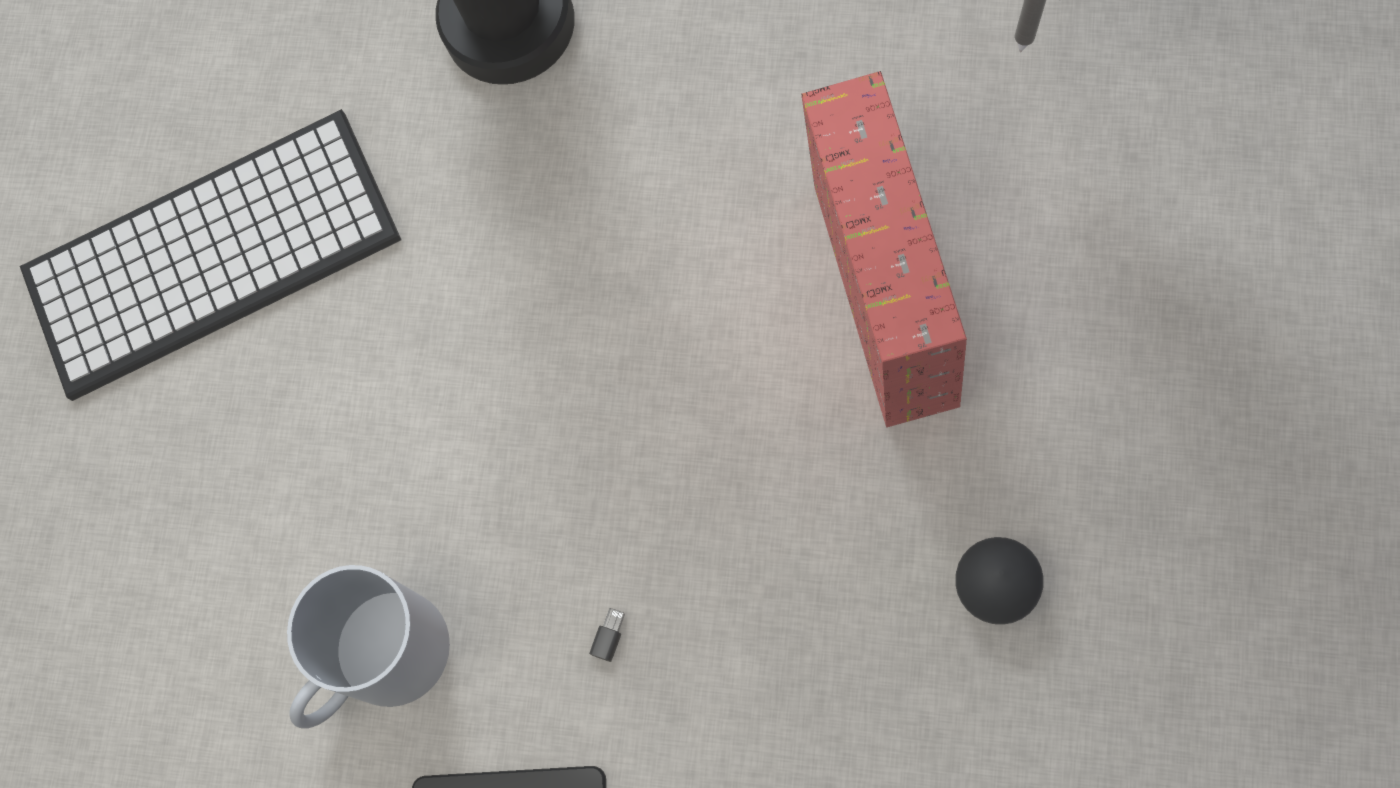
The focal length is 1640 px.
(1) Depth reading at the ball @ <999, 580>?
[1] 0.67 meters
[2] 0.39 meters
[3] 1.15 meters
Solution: 3
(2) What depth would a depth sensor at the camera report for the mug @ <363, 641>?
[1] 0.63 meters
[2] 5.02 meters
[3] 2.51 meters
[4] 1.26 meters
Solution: 4
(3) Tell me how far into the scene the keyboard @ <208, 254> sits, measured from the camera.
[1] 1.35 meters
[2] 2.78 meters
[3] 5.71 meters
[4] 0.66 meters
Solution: 1
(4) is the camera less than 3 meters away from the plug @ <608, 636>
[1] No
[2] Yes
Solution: 2
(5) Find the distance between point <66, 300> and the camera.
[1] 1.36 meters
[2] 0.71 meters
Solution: 1
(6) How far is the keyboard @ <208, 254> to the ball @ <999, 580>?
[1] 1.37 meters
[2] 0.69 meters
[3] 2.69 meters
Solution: 2
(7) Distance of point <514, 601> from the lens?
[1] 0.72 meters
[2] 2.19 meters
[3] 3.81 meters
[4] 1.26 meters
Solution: 4
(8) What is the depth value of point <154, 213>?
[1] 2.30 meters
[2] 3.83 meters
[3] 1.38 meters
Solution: 3
